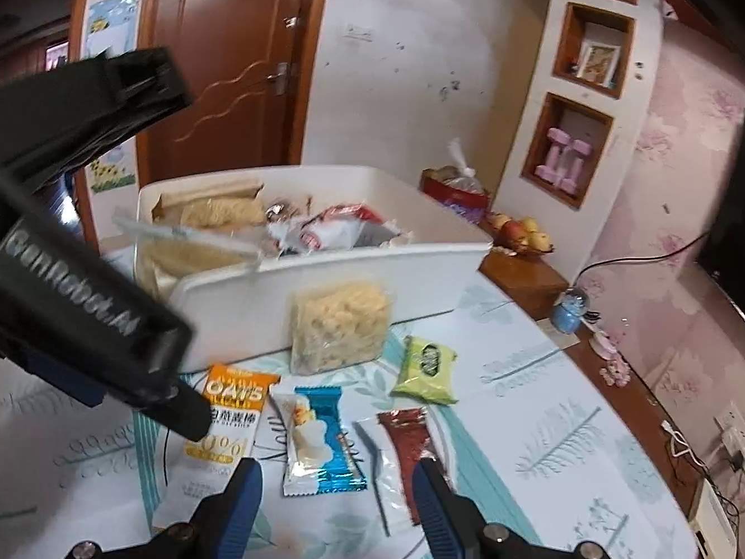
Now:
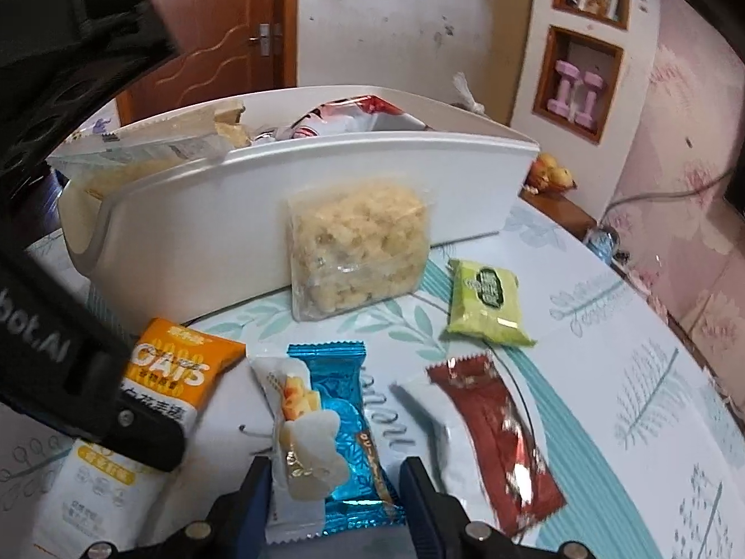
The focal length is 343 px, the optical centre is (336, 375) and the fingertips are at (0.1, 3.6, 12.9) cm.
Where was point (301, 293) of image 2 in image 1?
[298, 356]
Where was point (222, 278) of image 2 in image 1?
[247, 340]
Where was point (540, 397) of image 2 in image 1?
[457, 439]
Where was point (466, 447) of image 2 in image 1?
[395, 466]
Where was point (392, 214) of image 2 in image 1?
[364, 309]
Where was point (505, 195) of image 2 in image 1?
[457, 284]
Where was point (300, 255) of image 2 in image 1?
[301, 333]
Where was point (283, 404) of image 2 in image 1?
[294, 417]
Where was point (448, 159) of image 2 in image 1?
[409, 265]
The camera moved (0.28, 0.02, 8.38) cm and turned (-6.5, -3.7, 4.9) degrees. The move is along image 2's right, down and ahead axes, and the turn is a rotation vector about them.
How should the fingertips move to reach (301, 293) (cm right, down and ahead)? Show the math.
Same point in image 1: (298, 356)
Lens distortion: too large to triangulate
Depth by eye ≈ 16.4 cm
Right of the camera = (x - centre x) * depth / focal length = (301 - 336) * 16.4 / 343 = -1.7 cm
Down from the camera = (y - centre y) * depth / focal length = (293 - 375) * 16.4 / 343 = -3.9 cm
From the fingertips = (right, down, depth) - fingertips = (-1.7, -3.9, 16.4) - (0.1, 3.6, 12.9) = (-1.8, -7.5, 3.5) cm
Is that point where the fingertips would close? no
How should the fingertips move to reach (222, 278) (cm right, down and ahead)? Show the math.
Same point in image 1: (247, 340)
Lens distortion: too large to triangulate
Depth by eye ≈ 16.0 cm
Right of the camera ≈ -5.7 cm
Down from the camera ≈ -4.9 cm
From the fingertips = (right, down, depth) - fingertips = (-5.7, -4.9, 16.0) - (0.1, 3.6, 12.9) = (-5.8, -8.5, 3.1) cm
Is that point where the fingertips would close? no
